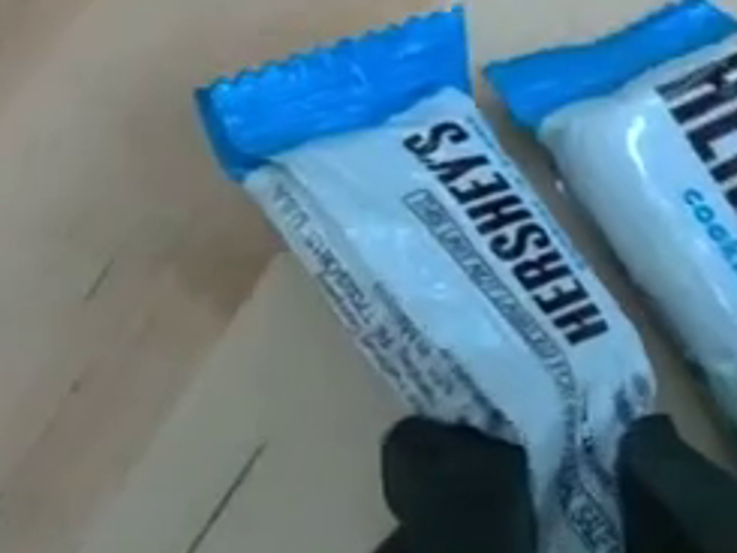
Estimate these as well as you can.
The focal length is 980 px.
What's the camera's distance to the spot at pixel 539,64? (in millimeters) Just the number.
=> 105
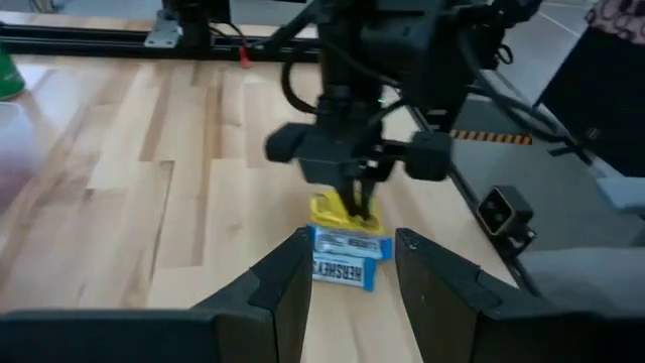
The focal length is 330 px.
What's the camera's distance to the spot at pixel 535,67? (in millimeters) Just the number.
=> 2701
